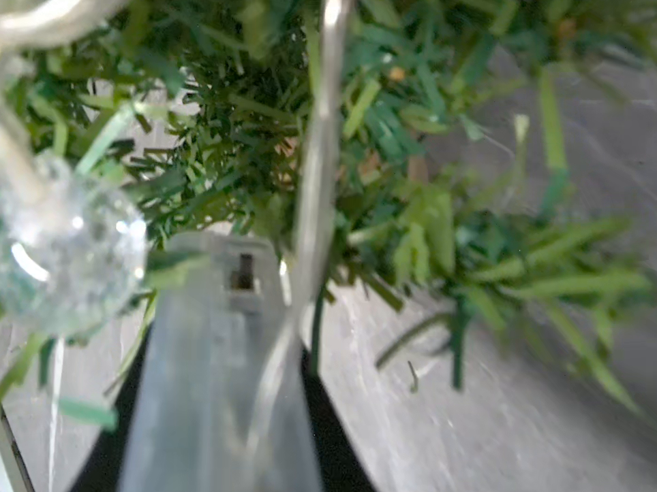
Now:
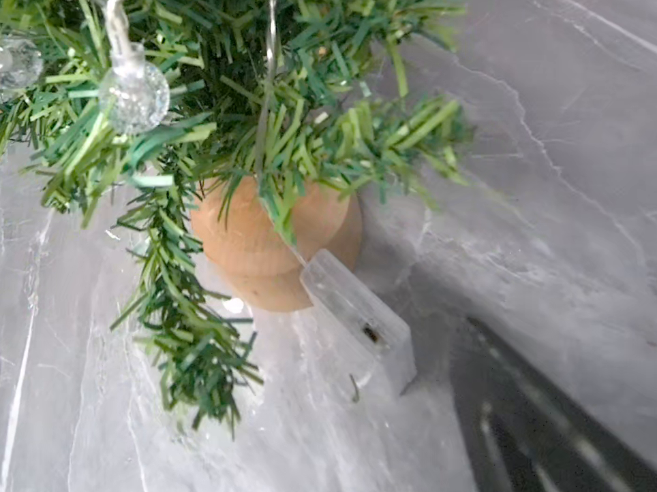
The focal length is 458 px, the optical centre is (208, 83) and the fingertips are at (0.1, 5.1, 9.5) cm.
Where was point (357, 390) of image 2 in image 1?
[416, 379]
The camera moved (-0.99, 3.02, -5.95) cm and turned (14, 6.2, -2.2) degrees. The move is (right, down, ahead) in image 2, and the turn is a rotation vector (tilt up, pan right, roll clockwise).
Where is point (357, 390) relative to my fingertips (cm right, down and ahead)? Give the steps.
Match in image 1: (416, 379)
Lens distortion: small
With the camera's turn undone = (416, 379) rotated by (-14, -6.2, 2.2) degrees = (382, 560)
Parallax in y = 560 - 390 = 170 px
Pixels from centre = 560 - 83 = 477 px
Depth = (focal length · move down - pixels from centre · move ahead) / parallax = (458 · 3.02 - 477 · (-5.95)) / 170 = (1383.16 - (-2838.15)) / 170 = 4221.31 / 170 = 24.8 cm
Right of the camera ≈ 8.0 cm
Down from the camera ≈ 15.5 cm
Offset = (right, down, depth) - fingertips = (8.0, 15.5, 24.8) - (0.1, 5.1, 9.5) = (7.9, 10.4, 15.3) cm
Between the fingers? no
